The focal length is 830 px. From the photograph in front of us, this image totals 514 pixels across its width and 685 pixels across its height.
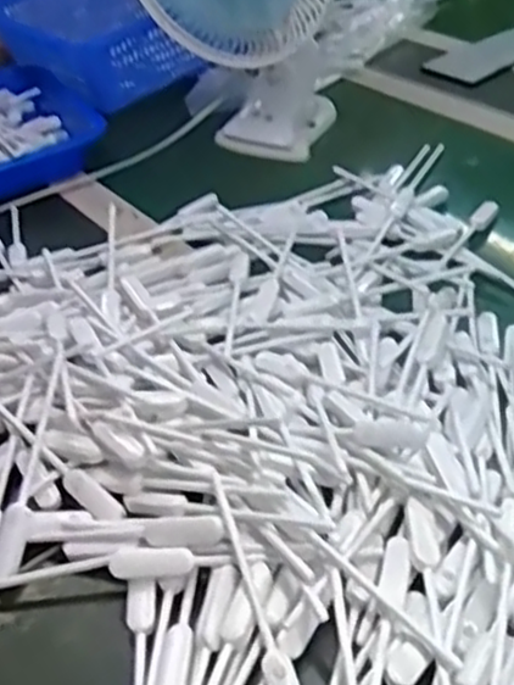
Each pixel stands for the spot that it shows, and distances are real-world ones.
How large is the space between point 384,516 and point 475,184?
0.42m

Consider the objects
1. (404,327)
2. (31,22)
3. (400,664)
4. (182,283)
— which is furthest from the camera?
(31,22)

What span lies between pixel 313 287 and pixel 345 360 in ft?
0.29

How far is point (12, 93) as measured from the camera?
38.02 inches

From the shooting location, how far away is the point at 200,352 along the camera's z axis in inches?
22.97

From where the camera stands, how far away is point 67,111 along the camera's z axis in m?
0.92

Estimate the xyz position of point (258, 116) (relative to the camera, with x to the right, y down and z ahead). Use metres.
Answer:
(0.002, -0.239, 0.858)

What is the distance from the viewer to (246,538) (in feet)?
1.49

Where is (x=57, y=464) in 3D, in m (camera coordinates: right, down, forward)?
(-0.121, 0.074, 0.515)

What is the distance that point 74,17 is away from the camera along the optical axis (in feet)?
3.56

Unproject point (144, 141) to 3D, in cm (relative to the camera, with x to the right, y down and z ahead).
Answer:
(-11.6, -20.6, 83.9)

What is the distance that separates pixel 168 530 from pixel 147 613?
0.142 ft

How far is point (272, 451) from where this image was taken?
49.1 centimetres

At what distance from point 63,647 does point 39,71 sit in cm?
75.0

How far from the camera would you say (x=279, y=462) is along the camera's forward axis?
48.3 centimetres

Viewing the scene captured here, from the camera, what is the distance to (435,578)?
426 millimetres

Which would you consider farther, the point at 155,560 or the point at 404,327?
the point at 404,327

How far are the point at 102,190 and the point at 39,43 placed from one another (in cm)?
35.4

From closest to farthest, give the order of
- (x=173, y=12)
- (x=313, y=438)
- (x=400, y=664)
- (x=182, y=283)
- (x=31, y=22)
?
(x=400, y=664)
(x=313, y=438)
(x=182, y=283)
(x=173, y=12)
(x=31, y=22)

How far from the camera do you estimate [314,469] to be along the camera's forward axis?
1.589 feet

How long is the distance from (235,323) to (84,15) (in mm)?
696

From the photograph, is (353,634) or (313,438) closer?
(353,634)
